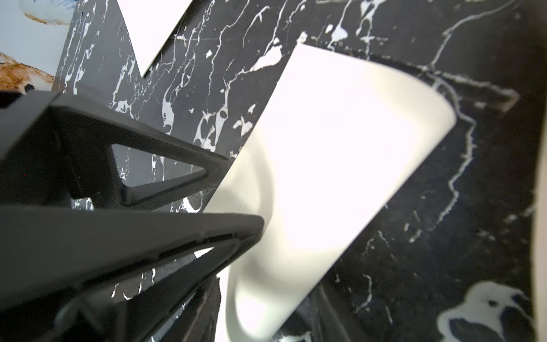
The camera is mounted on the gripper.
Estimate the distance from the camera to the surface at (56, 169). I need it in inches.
Looks like 3.1 inches.

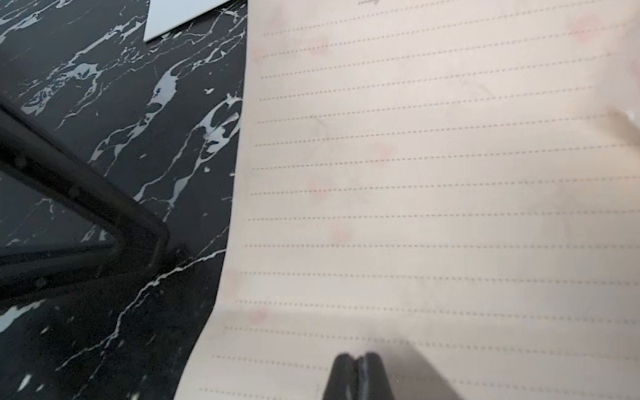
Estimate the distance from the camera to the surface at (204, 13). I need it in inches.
Looks like 10.0 inches.

